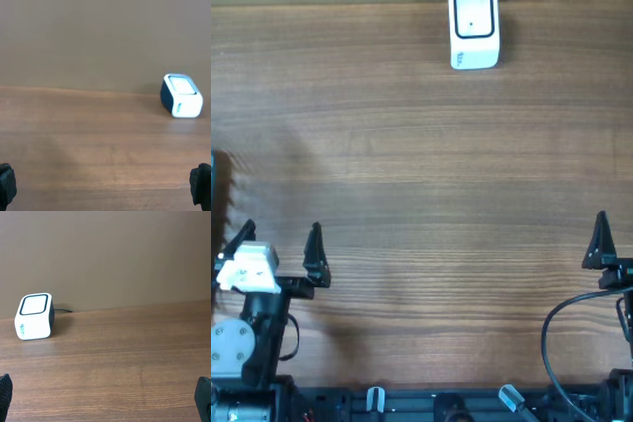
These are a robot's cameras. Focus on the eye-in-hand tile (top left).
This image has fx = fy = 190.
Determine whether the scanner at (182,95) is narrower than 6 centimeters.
No.

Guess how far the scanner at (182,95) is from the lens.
52.1 centimeters.

